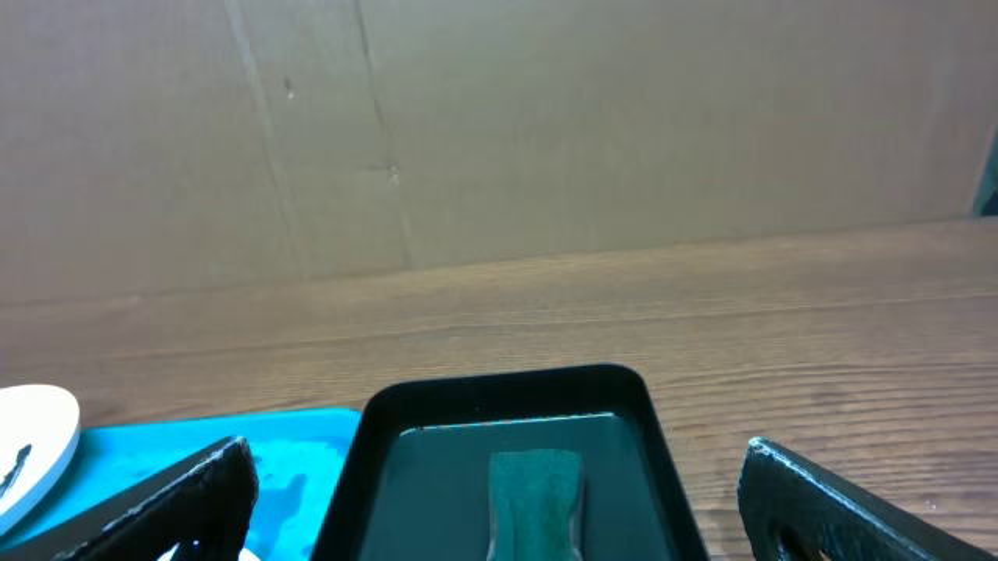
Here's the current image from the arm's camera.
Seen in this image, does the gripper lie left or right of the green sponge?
Left

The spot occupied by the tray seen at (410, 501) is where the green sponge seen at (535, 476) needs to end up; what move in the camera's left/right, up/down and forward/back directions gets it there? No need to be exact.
75 mm left; 25 mm down; 25 mm forward

